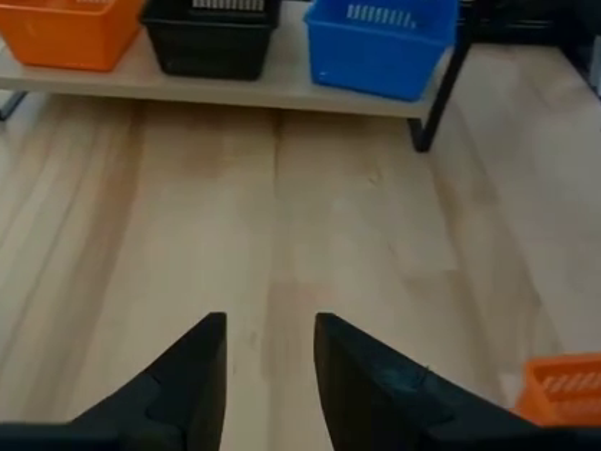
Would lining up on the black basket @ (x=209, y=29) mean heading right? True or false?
False.

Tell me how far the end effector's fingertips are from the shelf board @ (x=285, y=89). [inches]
13.3 inches.

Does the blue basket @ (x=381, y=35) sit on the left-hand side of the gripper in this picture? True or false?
False.

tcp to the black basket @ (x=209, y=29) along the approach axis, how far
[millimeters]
307 millimeters.

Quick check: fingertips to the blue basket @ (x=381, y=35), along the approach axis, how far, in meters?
0.291 meters.

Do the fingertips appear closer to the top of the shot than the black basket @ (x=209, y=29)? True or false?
False.

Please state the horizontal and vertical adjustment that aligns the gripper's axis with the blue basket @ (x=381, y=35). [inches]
Right 3.9 inches, up 3.7 inches.

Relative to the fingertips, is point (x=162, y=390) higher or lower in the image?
Lower.

